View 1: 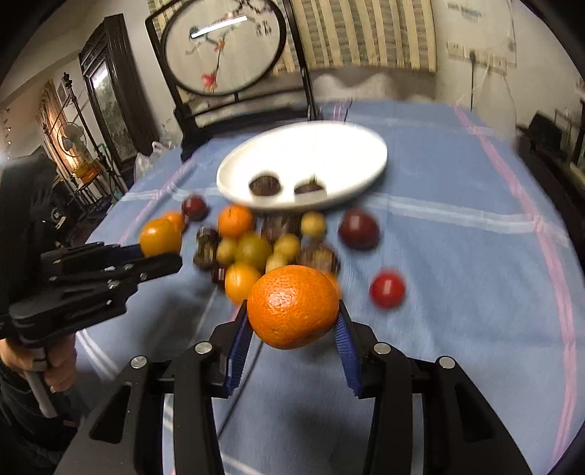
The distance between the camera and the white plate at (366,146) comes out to 320 millimetres.
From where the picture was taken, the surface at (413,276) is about 183 millimetres away.
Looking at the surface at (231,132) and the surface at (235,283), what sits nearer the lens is the surface at (235,283).
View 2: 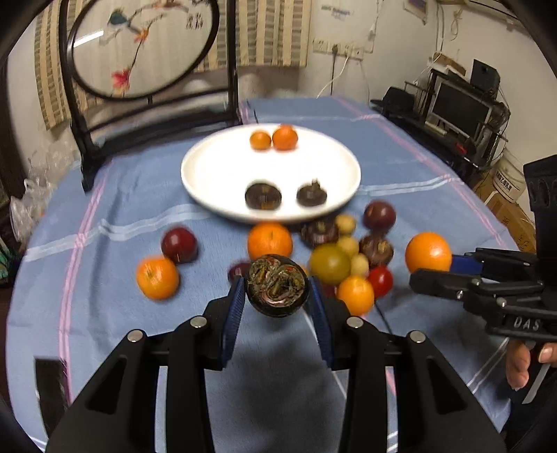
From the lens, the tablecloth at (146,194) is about 282 millimetres away.
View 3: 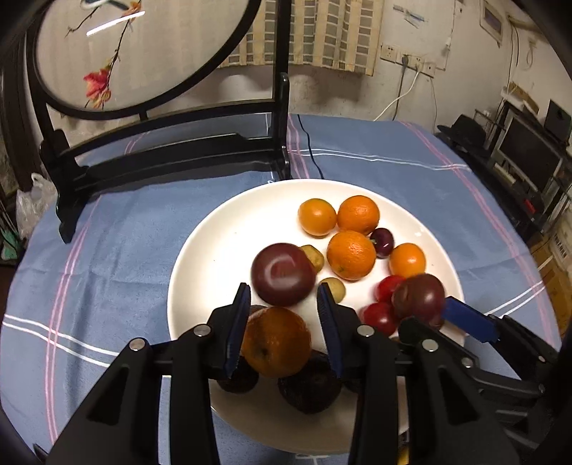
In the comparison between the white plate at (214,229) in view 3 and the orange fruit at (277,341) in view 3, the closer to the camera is the orange fruit.
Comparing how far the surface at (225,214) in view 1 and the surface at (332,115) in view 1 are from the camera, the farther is the surface at (332,115) in view 1.
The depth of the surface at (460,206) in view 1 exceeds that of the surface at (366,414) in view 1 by 102 millimetres.
